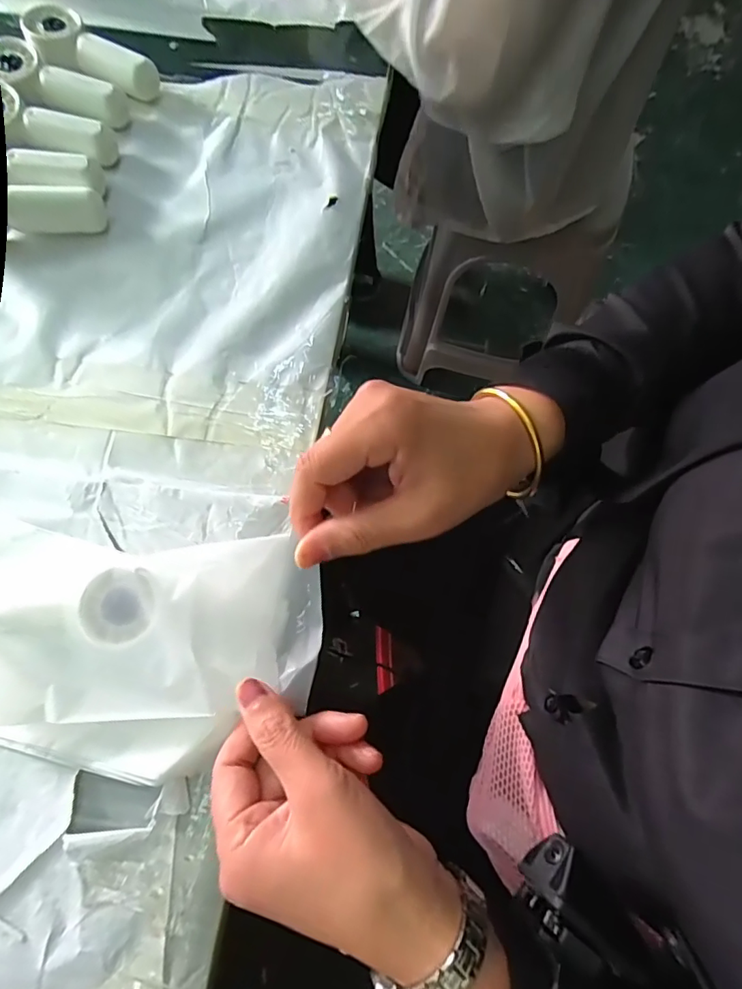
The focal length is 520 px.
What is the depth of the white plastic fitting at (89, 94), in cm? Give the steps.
Endpoints: (39, 81), (129, 112)
Real size ≈ 7.6 cm
Size in pixels = √((129 - 39)² + (112 - 81)²) = 95 px
Distance from the camera = focal length · real size / size in pixels = 520 · 7.6 / 95 = 41.6 cm
